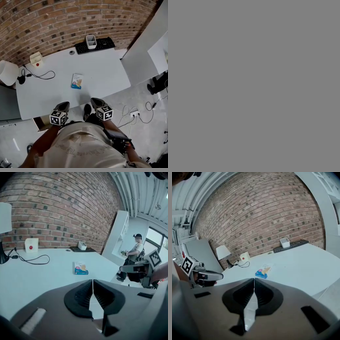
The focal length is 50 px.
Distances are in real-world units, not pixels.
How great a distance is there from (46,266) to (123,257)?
1.620m

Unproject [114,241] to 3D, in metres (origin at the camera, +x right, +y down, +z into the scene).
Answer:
(0.729, -0.345, 1.007)

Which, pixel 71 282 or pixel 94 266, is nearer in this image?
pixel 71 282

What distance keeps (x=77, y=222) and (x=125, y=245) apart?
2.099m

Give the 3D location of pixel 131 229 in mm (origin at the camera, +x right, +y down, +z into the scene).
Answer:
(1935, -1127, 1344)

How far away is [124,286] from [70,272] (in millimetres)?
299

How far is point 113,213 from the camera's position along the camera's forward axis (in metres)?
0.853

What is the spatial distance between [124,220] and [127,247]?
1319mm

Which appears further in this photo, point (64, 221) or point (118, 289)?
point (64, 221)

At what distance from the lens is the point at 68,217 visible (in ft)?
1.555

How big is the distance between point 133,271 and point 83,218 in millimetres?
758

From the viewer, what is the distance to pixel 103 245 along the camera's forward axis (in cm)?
129.0

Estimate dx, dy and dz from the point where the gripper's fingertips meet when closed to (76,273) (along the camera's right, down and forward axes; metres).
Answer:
(-0.072, 0.057, 0.187)

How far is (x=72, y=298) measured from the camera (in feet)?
0.146

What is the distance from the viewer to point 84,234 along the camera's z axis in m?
0.738

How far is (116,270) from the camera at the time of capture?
0.463m

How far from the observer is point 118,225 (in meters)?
0.880

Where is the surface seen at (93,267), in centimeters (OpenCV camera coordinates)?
(8.0, 9.9, 41.8)

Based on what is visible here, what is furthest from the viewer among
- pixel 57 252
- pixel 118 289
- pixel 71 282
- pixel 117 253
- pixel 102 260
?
pixel 117 253

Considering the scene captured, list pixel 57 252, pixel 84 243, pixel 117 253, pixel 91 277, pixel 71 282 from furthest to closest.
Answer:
pixel 117 253 > pixel 84 243 > pixel 57 252 > pixel 91 277 > pixel 71 282

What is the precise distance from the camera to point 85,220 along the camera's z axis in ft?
2.006

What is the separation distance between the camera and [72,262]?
41.1 centimetres

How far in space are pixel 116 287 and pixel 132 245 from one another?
7.843 feet

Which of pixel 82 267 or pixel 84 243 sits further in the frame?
pixel 84 243

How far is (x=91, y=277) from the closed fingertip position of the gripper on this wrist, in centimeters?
21.7

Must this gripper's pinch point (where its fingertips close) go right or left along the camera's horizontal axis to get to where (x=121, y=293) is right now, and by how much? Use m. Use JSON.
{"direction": "right", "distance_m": 0.018}

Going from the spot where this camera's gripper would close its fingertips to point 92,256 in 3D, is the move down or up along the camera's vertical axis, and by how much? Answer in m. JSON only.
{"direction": "up", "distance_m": 0.041}
